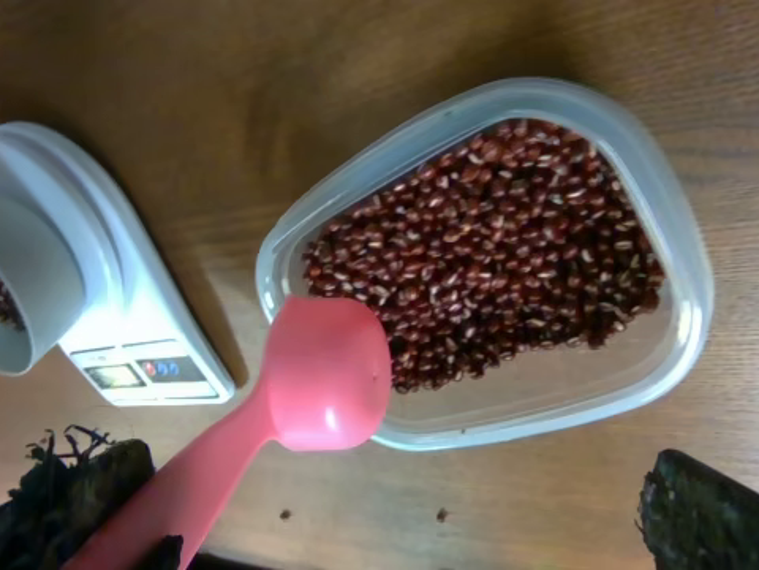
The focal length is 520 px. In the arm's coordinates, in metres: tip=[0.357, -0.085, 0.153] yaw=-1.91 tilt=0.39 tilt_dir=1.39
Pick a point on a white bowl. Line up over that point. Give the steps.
White bowl: pixel (19, 244)
Where the gripper would land: (531, 231)
Gap right in the image ≈ -0.281 m
Gap up in the image ≈ -0.042 m
Image right, in the arm's axes = (cos(yaw), sin(yaw)) = (cos(-1.91), sin(-1.91)) = (-0.333, -0.943)
Image up, in the arm's axes = (-sin(yaw), cos(yaw)) = (0.943, -0.333)
Move = gap right × image right + gap up × image up = -0.281 × (-0.333, -0.943) + (-0.042) × (0.943, -0.333) = (0.054, 0.279) m
Target = tip + move = (0.357, -0.085) + (0.054, 0.279) = (0.411, 0.194) m
Length of the move = √(0.054² + 0.279²) = 0.284 m
Lined up to begin with (within 0.02 m)? 0.284 ≥ 0.02, so no
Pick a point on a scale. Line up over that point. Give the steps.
Scale: pixel (135, 345)
Where the gripper would land: (531, 231)
Gap right in the image ≈ -0.273 m
Gap up in the image ≈ -0.139 m
Image right, in the arm's axes = (cos(yaw), sin(yaw)) = (cos(-1.91), sin(-1.91)) = (-0.333, -0.943)
Image up, in the arm's axes = (-sin(yaw), cos(yaw)) = (0.943, -0.333)
Move = gap right × image right + gap up × image up = -0.273 × (-0.333, -0.943) + (-0.139) × (0.943, -0.333) = (-0.040, 0.304) m
Target = tip + move = (0.357, -0.085) + (-0.040, 0.304) = (0.317, 0.219) m
Length of the move = √((-0.040)² + 0.304²) = 0.307 m
Lined up to begin with (within 0.02 m)? 0.307 ≥ 0.02, so no
